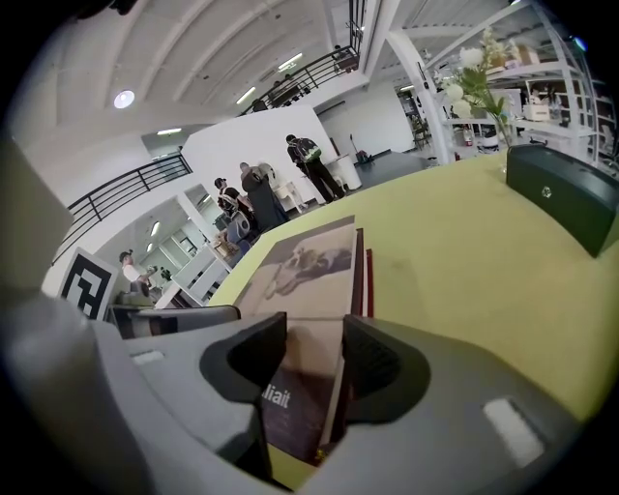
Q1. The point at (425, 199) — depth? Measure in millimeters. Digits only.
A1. 289

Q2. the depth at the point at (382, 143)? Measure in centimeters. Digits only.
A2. 444.0

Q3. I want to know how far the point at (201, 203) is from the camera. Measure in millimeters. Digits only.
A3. 6068

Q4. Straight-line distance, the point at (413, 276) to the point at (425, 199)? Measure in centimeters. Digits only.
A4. 22.5

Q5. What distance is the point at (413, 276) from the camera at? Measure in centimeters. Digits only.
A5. 17.6

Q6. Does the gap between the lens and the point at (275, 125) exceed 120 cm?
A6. Yes.

